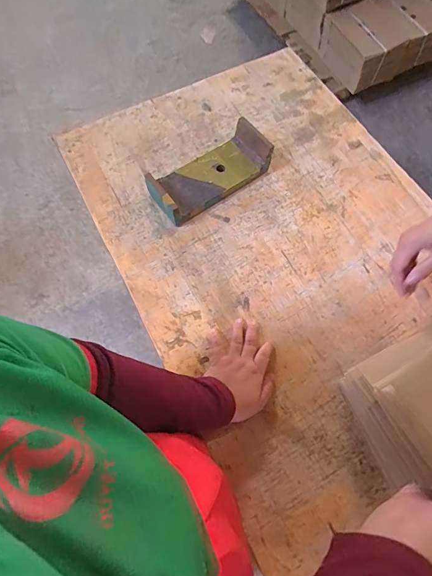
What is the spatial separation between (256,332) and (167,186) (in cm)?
31.9

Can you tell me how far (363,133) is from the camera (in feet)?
2.453

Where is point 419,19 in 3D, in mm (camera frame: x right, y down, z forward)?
(999, -1322, 1629)

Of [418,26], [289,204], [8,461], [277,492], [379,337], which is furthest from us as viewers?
[418,26]

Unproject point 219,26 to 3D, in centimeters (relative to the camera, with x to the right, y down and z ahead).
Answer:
(1.9, -169.0, 220.2)

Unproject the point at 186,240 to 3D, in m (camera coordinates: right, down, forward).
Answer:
(-0.055, -0.090, 0.668)

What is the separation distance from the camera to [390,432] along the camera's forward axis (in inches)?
17.05

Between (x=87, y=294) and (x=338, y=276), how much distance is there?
3.596ft

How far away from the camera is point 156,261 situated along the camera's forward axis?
25.79 inches

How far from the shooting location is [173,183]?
680 millimetres

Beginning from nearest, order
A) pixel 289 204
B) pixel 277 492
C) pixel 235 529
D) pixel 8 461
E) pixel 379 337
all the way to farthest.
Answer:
pixel 8 461
pixel 235 529
pixel 277 492
pixel 379 337
pixel 289 204

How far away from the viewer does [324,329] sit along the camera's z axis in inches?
23.78

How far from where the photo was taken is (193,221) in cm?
68.3

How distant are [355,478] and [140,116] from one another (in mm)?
778

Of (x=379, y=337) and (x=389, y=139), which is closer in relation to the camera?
(x=379, y=337)

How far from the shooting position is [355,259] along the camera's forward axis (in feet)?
2.112

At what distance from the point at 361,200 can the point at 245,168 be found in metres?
0.242

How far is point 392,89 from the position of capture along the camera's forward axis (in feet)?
5.996

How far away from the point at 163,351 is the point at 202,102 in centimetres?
57.0

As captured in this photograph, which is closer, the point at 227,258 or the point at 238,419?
the point at 238,419

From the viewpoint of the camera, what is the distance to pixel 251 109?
31.14 inches

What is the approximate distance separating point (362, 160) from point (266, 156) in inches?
8.49

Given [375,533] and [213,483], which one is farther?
[213,483]
